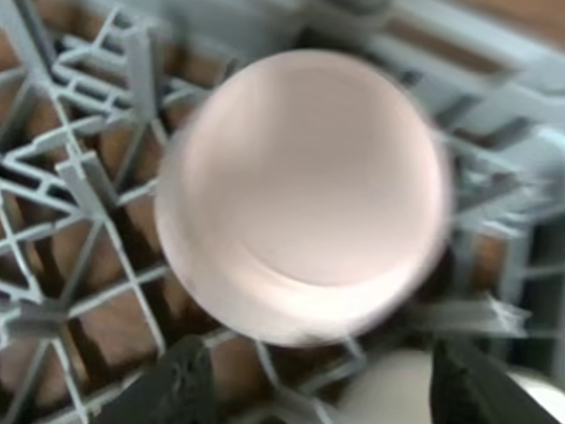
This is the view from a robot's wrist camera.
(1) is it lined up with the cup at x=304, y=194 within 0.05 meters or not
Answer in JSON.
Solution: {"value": true}
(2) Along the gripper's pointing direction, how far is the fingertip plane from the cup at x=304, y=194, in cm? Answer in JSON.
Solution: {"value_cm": 10}
